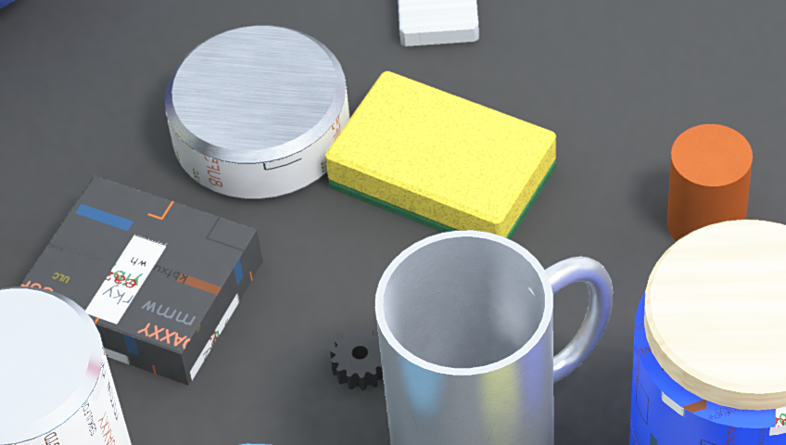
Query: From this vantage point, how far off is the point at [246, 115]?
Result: approximately 102.4 centimetres
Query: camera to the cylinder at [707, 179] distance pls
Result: approximately 96.7 centimetres
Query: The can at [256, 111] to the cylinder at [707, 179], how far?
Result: approximately 21.1 centimetres
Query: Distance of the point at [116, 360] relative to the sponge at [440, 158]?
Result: approximately 17.2 centimetres
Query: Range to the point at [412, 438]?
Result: approximately 89.1 centimetres
